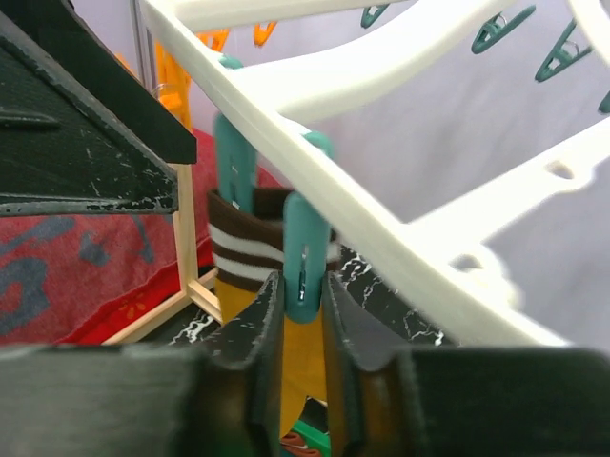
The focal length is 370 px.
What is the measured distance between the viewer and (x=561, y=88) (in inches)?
16.33

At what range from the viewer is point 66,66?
0.505 feet

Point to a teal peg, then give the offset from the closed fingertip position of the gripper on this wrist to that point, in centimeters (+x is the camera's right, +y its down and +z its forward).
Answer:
[307, 258], offset (0.1, -1.0, -2.0)

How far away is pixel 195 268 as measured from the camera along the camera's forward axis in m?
0.525

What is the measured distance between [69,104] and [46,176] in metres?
0.020

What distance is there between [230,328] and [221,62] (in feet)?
0.298

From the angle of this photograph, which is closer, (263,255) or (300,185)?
(300,185)

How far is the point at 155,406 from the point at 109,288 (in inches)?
20.99

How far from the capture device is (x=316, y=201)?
0.103 m

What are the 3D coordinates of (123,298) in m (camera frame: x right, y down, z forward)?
(-0.250, 0.089, 0.500)

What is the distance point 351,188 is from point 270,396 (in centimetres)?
5.2

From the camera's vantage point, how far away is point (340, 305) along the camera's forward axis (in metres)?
0.104

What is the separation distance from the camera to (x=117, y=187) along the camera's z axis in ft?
0.337

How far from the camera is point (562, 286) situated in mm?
516

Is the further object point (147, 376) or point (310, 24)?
point (310, 24)

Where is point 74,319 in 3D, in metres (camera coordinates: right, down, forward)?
(-0.294, 0.109, 0.464)

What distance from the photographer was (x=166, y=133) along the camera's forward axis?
0.175 meters

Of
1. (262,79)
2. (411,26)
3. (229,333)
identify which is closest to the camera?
(229,333)
